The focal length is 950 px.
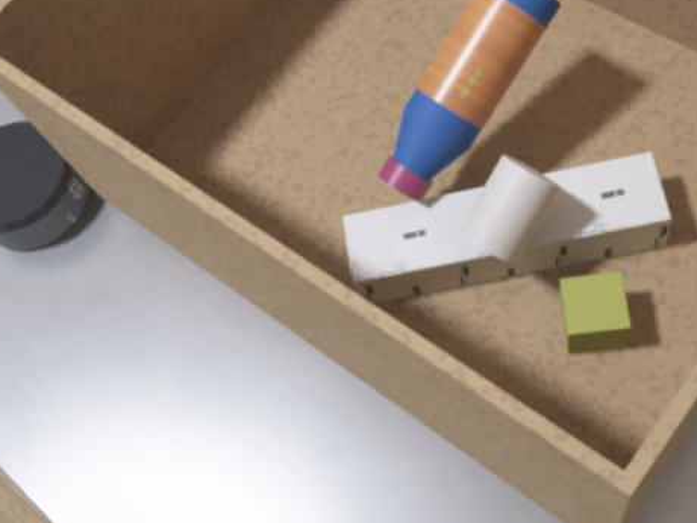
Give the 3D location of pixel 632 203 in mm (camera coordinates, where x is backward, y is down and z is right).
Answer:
(-533, -32, 159)

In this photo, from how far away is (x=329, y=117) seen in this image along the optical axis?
641mm

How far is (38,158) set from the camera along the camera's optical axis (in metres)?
0.64

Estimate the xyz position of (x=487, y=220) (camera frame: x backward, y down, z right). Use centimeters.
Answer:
(-50.4, -2.2, 7.3)

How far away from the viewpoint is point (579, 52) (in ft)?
2.04

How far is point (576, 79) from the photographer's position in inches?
24.19

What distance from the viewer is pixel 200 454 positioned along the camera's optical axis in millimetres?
566

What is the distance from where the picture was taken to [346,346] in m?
0.49

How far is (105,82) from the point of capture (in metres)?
0.60

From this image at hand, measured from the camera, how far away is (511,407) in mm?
367
